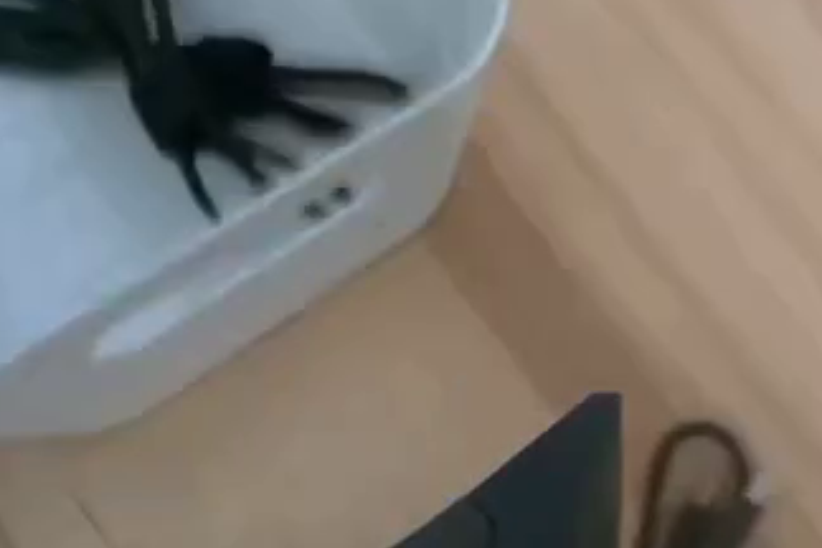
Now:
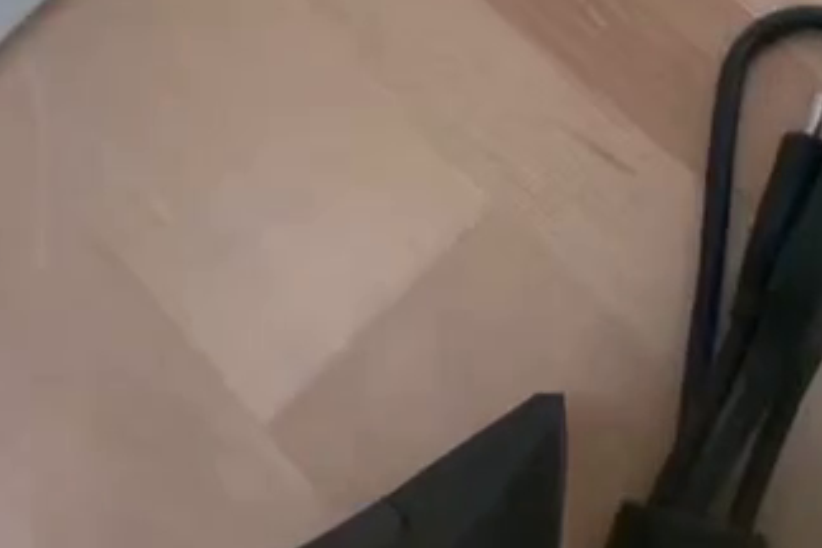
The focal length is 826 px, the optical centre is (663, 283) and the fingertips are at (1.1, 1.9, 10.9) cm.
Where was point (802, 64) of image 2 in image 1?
[704, 456]
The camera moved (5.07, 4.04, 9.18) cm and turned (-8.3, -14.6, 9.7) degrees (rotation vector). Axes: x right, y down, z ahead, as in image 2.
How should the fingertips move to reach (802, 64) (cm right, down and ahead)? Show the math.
Match in image 1: (704, 456)
Lens distortion: small
Corrected for the turn = (704, 456) rotated by (8.3, 14.6, -9.7) degrees = (939, 312)
Parallax in y = 312 - 64 = 248 px
Pixels from centre = 312 - 283 = 29 px
Depth = (focal length · move down - pixels from centre · move ahead) / parallax = (826 · 4.04 - 29 · 9.18) / 248 = (3337.04 - 266.22) / 248 = 3070.82 / 248 = 12.4 cm
Right of the camera = (x - centre x) · depth / focal length = (802 - 663) · 12.4 / 826 = 2.1 cm
Down from the camera = (y - centre y) · depth / focal length = (64 - 283) · 12.4 / 826 = -3.3 cm
From the fingertips = (right, down, depth) - fingertips = (2.1, -3.3, 12.4) - (1.1, 1.9, 10.9) = (1.0, -5.2, 1.5) cm
Between the fingers? no
